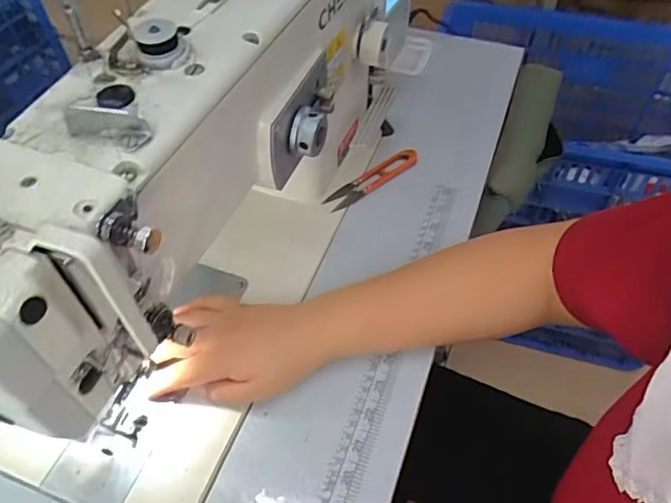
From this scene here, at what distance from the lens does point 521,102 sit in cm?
69.0

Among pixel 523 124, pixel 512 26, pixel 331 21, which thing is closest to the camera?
pixel 331 21

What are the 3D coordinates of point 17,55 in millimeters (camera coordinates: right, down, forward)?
(-890, -550, 1529)

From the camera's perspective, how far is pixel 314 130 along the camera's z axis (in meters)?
0.420

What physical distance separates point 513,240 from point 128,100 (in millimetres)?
306

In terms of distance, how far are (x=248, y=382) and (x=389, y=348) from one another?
11.4 centimetres

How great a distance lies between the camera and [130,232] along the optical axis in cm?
26.2

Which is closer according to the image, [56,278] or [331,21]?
[56,278]

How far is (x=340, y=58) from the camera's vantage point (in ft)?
1.608

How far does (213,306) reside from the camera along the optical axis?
46.4cm

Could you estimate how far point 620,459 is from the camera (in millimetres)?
319

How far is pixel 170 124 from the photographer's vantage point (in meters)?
0.300

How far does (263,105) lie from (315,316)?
16.2 centimetres

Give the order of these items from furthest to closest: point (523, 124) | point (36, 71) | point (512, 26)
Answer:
point (36, 71)
point (512, 26)
point (523, 124)

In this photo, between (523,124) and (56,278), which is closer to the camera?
(56,278)

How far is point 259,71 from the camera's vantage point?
363 millimetres

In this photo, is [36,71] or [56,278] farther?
[36,71]

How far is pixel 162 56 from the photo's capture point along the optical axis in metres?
0.323

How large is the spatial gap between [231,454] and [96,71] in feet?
0.928

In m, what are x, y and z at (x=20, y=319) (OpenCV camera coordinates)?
(-0.134, 0.029, 0.233)

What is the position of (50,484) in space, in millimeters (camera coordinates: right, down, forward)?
(-209, 171, 400)

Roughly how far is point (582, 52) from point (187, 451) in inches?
46.52

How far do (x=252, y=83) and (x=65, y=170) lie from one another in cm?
13.8
